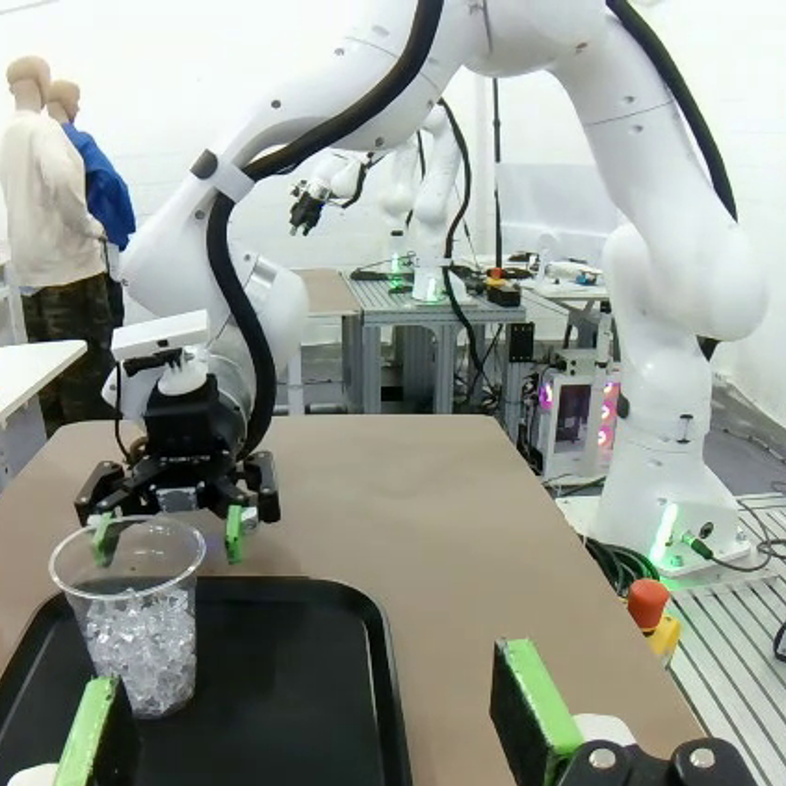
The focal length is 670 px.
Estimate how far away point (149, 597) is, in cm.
35.7
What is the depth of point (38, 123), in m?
1.83
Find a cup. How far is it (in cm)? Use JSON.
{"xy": [155, 630], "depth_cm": 36.9}
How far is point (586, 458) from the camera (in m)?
2.49
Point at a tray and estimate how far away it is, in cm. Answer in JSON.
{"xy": [274, 785], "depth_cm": 35.0}
